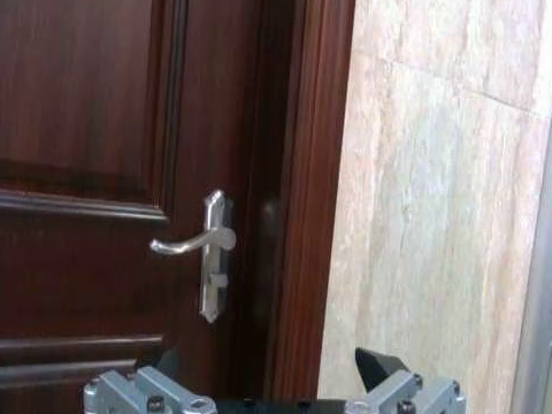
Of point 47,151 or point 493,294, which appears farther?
point 493,294

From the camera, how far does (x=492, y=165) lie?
0.692m

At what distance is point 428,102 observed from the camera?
60.6cm

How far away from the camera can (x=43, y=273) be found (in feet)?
1.470

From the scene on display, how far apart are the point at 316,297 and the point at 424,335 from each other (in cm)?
25.2

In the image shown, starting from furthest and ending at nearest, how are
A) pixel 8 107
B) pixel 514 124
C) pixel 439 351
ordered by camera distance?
pixel 514 124
pixel 439 351
pixel 8 107

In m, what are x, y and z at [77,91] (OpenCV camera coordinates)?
(-0.251, -0.110, 0.459)

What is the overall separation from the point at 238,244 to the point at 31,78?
0.312 m

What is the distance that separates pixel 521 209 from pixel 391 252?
32.7cm

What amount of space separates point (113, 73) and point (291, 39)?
0.235m

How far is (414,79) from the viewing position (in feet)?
1.936

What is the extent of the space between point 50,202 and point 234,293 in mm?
267

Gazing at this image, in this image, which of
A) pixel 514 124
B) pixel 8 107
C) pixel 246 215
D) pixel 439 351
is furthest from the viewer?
pixel 514 124

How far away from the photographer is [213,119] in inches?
21.36

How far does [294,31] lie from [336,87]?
77 millimetres

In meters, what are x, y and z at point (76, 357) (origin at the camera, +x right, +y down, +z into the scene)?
(-0.267, 0.150, 0.473)

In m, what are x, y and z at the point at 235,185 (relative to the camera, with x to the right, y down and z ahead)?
(-0.062, -0.024, 0.563)

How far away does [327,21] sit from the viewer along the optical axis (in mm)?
490

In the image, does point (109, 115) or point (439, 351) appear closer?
point (109, 115)

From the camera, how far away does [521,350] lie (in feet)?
2.528

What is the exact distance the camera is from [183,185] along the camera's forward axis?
52.8 cm

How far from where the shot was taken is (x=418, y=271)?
0.622 meters
